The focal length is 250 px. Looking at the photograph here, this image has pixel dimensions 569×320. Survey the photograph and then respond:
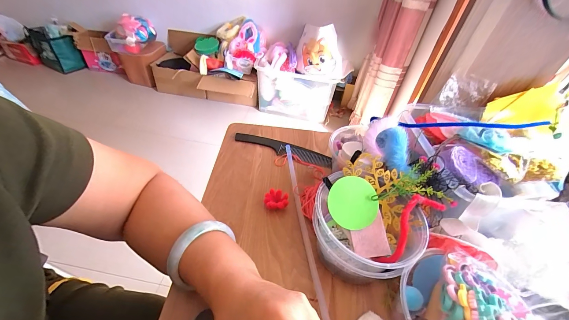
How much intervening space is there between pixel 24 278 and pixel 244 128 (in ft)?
1.100

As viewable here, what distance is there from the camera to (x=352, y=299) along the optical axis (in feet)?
0.900

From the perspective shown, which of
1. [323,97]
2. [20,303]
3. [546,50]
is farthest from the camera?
[323,97]

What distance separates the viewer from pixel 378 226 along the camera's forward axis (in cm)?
27.4

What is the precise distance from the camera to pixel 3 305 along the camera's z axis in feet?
0.662

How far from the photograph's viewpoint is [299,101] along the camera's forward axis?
1771 millimetres

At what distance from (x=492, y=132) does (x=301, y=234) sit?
0.276 meters

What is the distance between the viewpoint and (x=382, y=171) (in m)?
0.295

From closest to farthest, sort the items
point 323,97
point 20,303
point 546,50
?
point 20,303
point 546,50
point 323,97

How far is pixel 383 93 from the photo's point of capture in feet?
4.368

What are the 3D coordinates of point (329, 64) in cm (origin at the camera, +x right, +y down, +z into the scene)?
(25.1, -53.0, 139.8)

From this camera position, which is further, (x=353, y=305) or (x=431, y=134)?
(x=431, y=134)

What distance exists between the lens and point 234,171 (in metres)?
0.393

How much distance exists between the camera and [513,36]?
33.8 cm

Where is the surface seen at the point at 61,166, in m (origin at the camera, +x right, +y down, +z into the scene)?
(-0.198, 0.006, 0.223)

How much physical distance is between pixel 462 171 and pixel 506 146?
0.268ft

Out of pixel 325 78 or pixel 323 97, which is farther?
pixel 323 97

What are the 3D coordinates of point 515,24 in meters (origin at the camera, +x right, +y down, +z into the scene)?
(0.301, -0.176, 0.327)

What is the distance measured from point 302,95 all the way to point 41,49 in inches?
71.11

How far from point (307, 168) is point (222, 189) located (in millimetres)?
141

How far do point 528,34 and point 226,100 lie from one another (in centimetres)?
164.2

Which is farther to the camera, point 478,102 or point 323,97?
point 323,97

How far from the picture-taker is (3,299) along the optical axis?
20.1 cm
